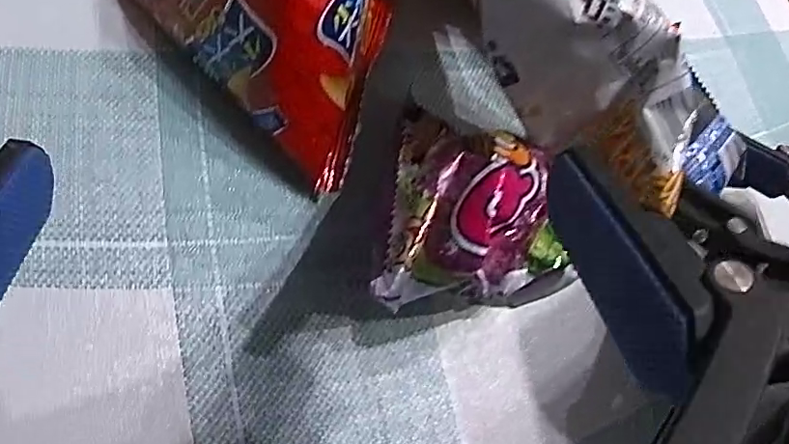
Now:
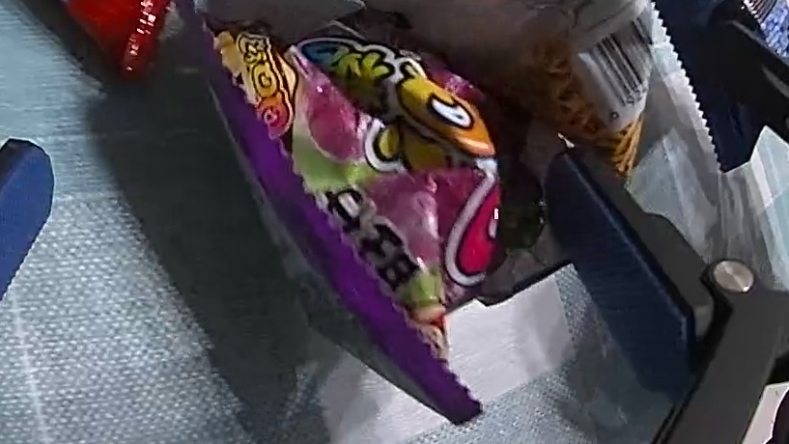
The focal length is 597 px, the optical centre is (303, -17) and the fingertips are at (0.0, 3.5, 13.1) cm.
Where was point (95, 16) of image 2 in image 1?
[299, 146]
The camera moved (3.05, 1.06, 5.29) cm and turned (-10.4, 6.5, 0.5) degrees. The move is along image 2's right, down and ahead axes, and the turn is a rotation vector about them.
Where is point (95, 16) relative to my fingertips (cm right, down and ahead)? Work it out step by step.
Match in image 1: (299, 146)
Lens distortion: small
With the camera's turn undone = (299, 146) rotated by (10.4, -6.5, -0.5) degrees = (233, 35)
Disparity in x = 233 - 95 = 138 px
Pixels from centre = 233 - 303 = -70 px
Depth = (focal length * move right - pixels from centre * move ahead) / disparity = (597 * 3.05 - (-70) * 5.29) / 138 = (1820.85 - (-370.3)) / 138 = 2191.15 / 138 = 15.9 cm
Right of the camera: about -5.8 cm
Down from the camera: about 0.9 cm
Offset = (right, down, depth) - fingertips = (-5.8, 0.9, 15.9) - (0.0, 3.5, 13.1) = (-5.8, -2.6, 2.8) cm
Would the fingertips close on that exact spot? no
